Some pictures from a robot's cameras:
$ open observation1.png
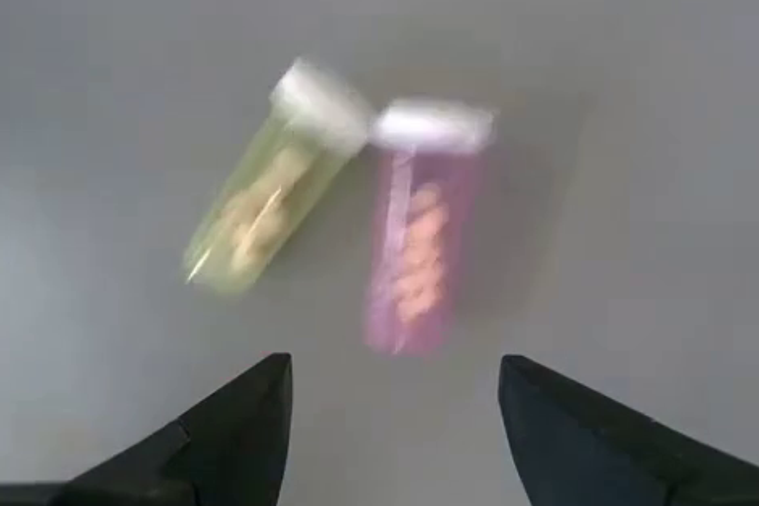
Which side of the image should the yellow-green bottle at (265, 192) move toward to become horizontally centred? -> right
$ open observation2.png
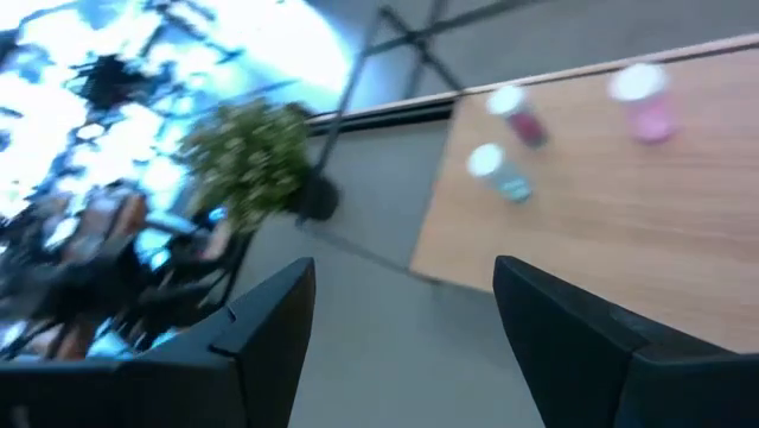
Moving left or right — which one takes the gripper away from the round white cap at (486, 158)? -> left
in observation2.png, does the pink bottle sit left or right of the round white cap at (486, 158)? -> right
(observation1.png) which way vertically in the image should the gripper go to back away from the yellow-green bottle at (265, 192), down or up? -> down
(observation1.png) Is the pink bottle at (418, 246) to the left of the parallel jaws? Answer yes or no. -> no
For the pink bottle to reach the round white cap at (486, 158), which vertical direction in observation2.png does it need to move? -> down
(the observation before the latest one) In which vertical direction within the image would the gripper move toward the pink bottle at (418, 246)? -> up
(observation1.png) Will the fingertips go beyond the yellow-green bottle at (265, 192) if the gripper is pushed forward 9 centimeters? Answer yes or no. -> yes
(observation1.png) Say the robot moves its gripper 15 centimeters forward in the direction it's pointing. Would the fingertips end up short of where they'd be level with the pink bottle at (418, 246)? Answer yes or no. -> no
